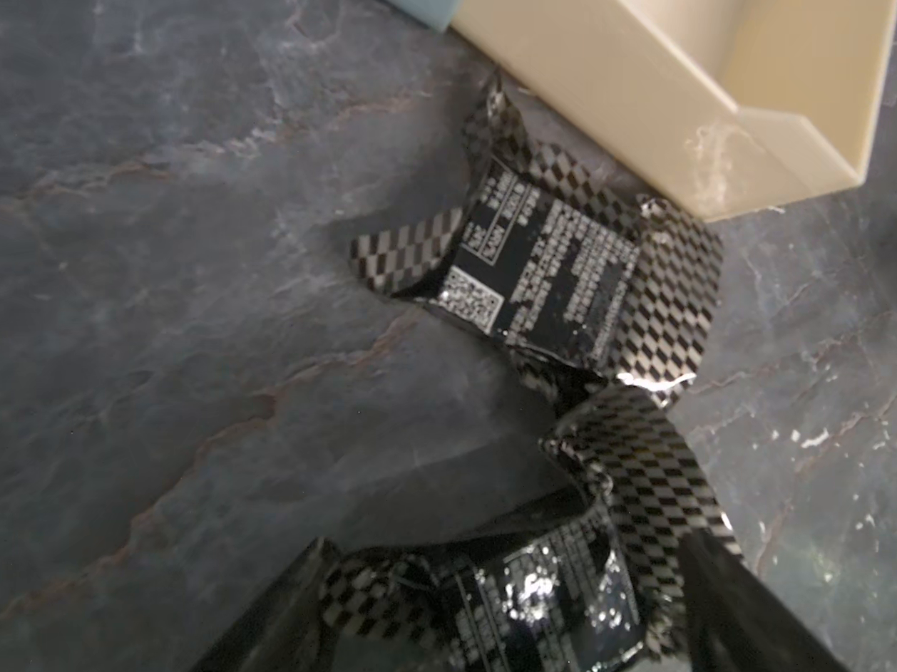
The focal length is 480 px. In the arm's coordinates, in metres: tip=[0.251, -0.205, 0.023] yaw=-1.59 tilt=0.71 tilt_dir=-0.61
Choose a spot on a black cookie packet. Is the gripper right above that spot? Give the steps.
Black cookie packet: pixel (535, 607)
Going straight down, the gripper lands at: (511, 555)
Gap right in the picture ≈ 0.002 m
Gap up in the picture ≈ -0.007 m
Picture right, in the arm's axes = (cos(yaw), sin(yaw)) = (cos(-1.59), sin(-1.59)) = (-0.019, -1.000)
Picture up, in the arm's axes = (-sin(yaw), cos(yaw)) = (1.000, -0.019)
Move = gap right × picture right + gap up × picture up = 0.002 × (-0.019, -1.000) + (-0.007) × (1.000, -0.019) = (-0.007, -0.002) m
Goal = tip + move = (0.251, -0.205) + (-0.007, -0.002) = (0.244, -0.207) m
Distance to move = √((-0.007)² + (-0.002)²) = 0.007 m
Lined up (within 0.02 m)? 0.007 < 0.02, so yes
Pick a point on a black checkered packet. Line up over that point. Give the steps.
Black checkered packet: pixel (542, 281)
Going straight down, the gripper lands at: (511, 555)
Gap right in the picture ≈ 0.007 m
Gap up in the picture ≈ 0.052 m
Picture right, in the arm's axes = (cos(yaw), sin(yaw)) = (cos(-1.59), sin(-1.59)) = (-0.019, -1.000)
Picture up, in the arm's axes = (-sin(yaw), cos(yaw)) = (1.000, -0.019)
Move = gap right × picture right + gap up × picture up = 0.007 × (-0.019, -1.000) + 0.052 × (1.000, -0.019) = (0.052, -0.008) m
Goal = tip + move = (0.251, -0.205) + (0.052, -0.008) = (0.303, -0.213) m
Distance to move = √(0.052² + (-0.008)²) = 0.053 m
Lined up already (within 0.02 m)? 0.053 ≥ 0.02, so no
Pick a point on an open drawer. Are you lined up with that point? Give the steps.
Open drawer: pixel (587, 67)
Going straight down, the gripper lands at: (511, 555)
Gap right in the picture ≈ 0.013 m
Gap up in the picture ≈ 0.094 m
Picture right, in the arm's axes = (cos(yaw), sin(yaw)) = (cos(-1.59), sin(-1.59)) = (-0.019, -1.000)
Picture up, in the arm's axes = (-sin(yaw), cos(yaw)) = (1.000, -0.019)
Move = gap right × picture right + gap up × picture up = 0.013 × (-0.019, -1.000) + 0.094 × (1.000, -0.019) = (0.094, -0.015) m
Goal = tip + move = (0.251, -0.205) + (0.094, -0.015) = (0.345, -0.220) m
Distance to move = √(0.094² + (-0.015)²) = 0.095 m
Lined up (within 0.02 m)? 0.095 ≥ 0.02, so no
